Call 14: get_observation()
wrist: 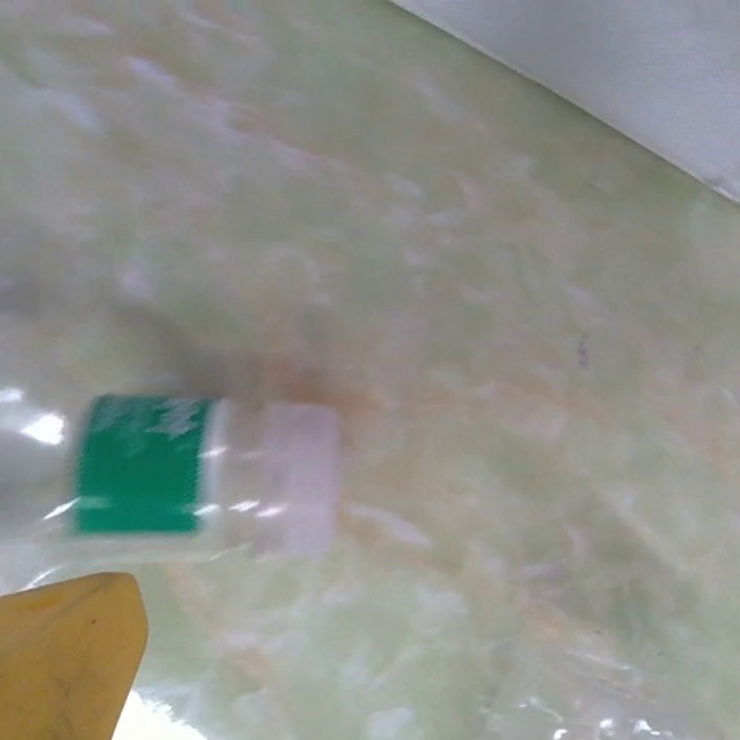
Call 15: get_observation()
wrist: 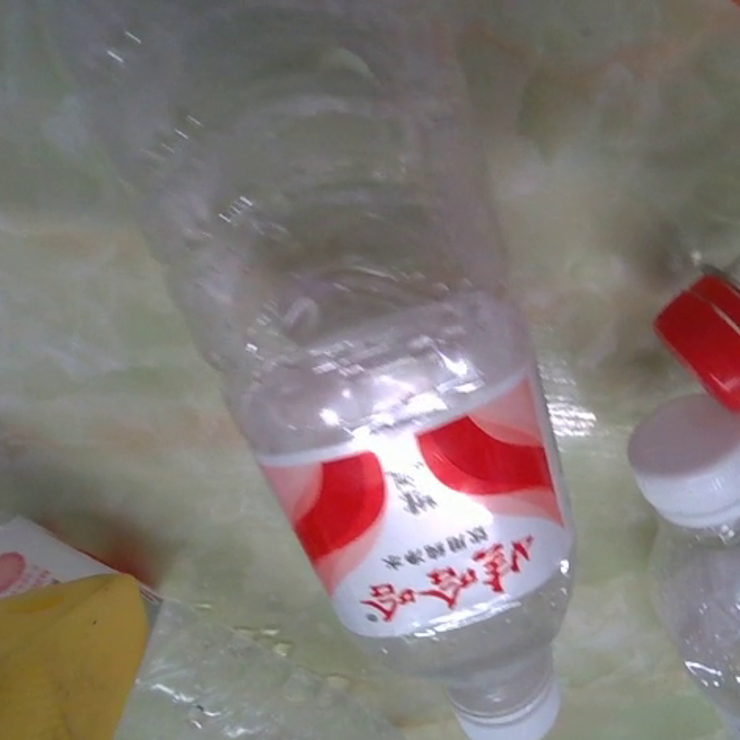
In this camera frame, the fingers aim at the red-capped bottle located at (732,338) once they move up.
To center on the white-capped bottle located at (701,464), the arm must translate right.
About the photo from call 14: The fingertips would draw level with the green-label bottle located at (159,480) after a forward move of 1.6 inches.
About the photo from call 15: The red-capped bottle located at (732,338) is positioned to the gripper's right.
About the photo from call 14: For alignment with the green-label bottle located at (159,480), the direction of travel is left.
